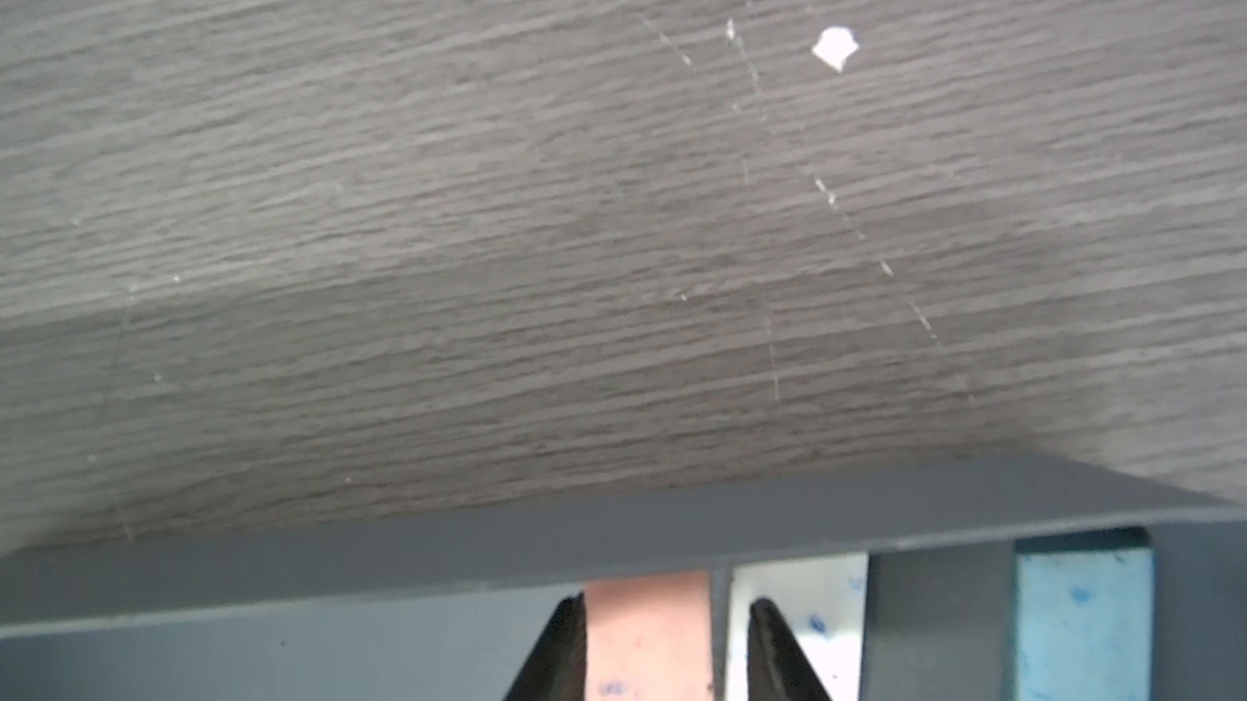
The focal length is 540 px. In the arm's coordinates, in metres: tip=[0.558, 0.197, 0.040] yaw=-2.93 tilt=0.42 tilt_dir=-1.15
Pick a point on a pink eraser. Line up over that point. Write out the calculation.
Pink eraser: pixel (650, 669)
Spot straight below the gripper: (688, 604)
Error right in the image: about -0.007 m
Error up in the image: about -0.014 m
Image right, in the arm's axes = (cos(yaw), sin(yaw)) = (cos(-2.93), sin(-2.93)) = (-0.978, -0.210)
Image up, in the arm's axes = (-sin(yaw), cos(yaw)) = (0.210, -0.978)
Move = error right * image right + error up * image up = -0.007 * (-0.978, -0.210) + (-0.014) * (0.210, -0.978) = (0.004, 0.015) m
New position = tip + move = (0.558, 0.197) + (0.004, 0.015) = (0.562, 0.212) m
Distance to move = sqrt(0.004^2 + 0.015^2) = 0.016 m
Already lined up (within 0.02 m)? 0.016 < 0.02, so yes
